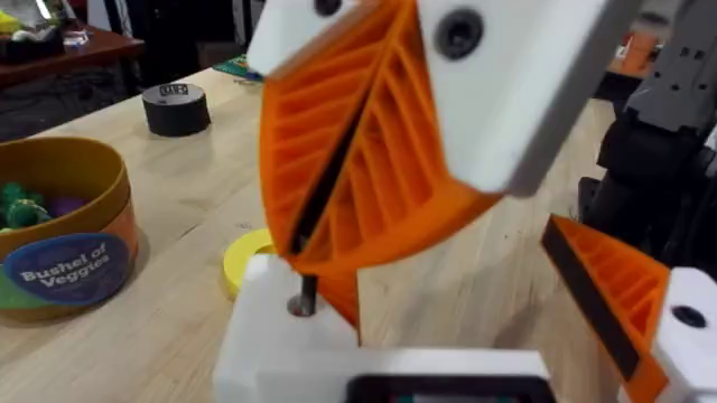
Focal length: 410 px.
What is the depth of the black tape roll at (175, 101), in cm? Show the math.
Physical span: about 8.1 cm
Edge pixels: (147, 116), (206, 103)
Apparent span = sqrt((206 - 147)^2 + (116 - 103)^2) = 60 px
Depth = focal length * physical span / apparent span = 410 * 8.1 / 60 = 55.4 cm
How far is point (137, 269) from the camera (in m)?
0.37
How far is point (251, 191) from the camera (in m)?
0.48
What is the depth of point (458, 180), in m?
0.10
